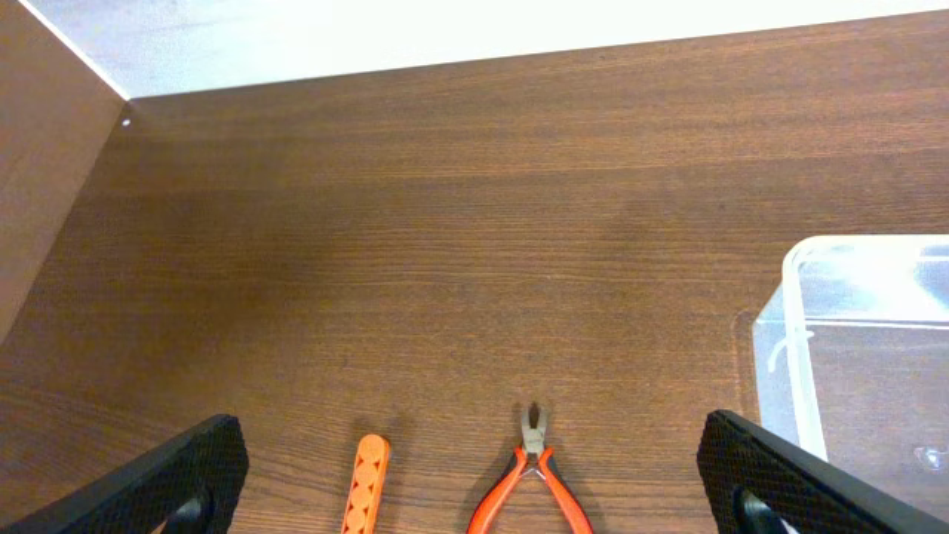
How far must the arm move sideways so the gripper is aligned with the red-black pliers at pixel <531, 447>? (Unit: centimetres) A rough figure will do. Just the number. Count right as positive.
4
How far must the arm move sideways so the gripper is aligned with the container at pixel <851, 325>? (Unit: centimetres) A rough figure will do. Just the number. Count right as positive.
25
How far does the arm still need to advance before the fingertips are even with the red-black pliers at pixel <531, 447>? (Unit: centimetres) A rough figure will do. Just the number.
16
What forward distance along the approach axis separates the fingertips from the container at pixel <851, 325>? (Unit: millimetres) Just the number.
197
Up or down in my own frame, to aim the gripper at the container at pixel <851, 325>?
down
